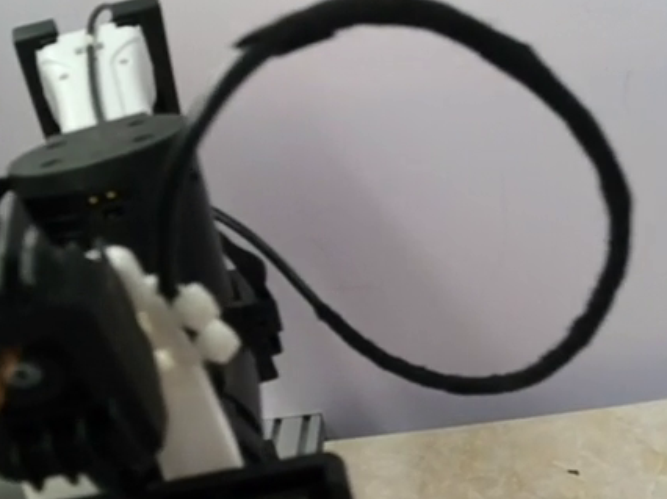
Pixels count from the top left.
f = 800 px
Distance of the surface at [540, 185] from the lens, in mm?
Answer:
About 698 mm
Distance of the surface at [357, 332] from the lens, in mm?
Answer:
About 767 mm
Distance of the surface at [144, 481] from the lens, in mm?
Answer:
About 178 mm
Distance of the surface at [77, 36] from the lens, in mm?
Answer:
About 451 mm
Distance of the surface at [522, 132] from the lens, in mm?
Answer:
About 681 mm
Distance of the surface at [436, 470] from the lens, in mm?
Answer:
About 689 mm
